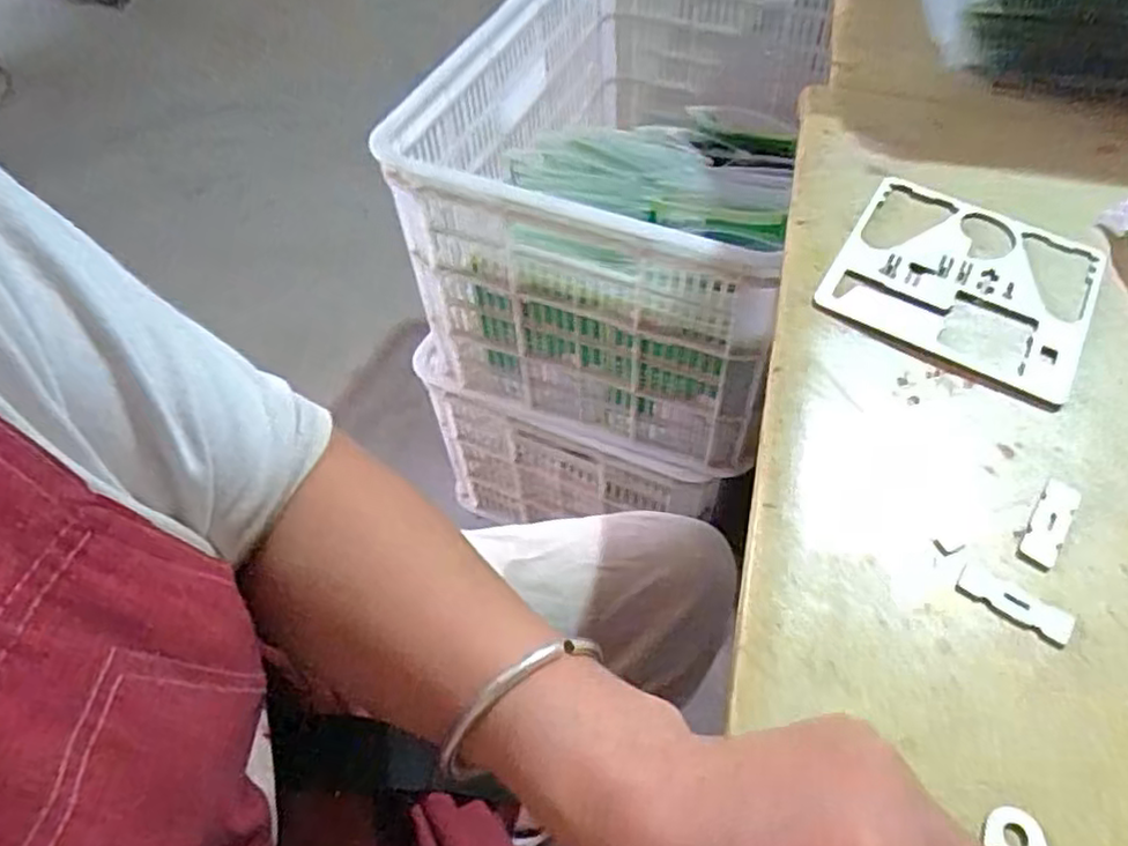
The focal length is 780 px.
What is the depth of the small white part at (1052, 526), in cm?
36.8
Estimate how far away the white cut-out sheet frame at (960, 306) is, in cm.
45.9
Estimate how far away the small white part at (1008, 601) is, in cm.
34.6
